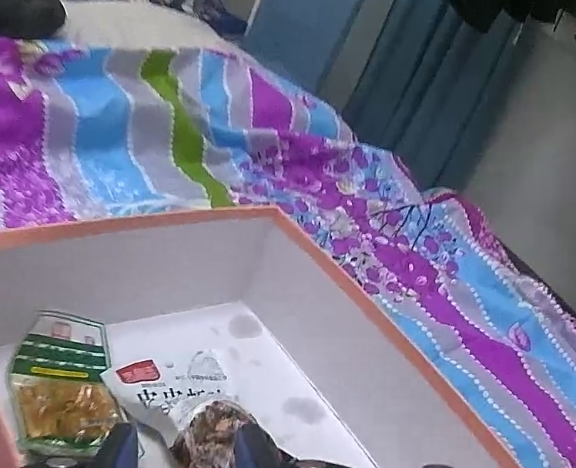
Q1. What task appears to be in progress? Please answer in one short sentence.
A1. A gripper appears to be handling packs in an open box.

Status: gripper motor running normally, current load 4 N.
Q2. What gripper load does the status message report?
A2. 4 N

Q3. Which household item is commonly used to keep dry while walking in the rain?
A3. An umbrella

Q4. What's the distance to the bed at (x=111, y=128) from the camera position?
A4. 70.9 cm

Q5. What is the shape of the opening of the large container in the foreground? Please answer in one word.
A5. Rectangular

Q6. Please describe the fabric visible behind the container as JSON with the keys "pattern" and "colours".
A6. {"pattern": "floral stripes", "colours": ["purple", "blue", "white", "green"]}

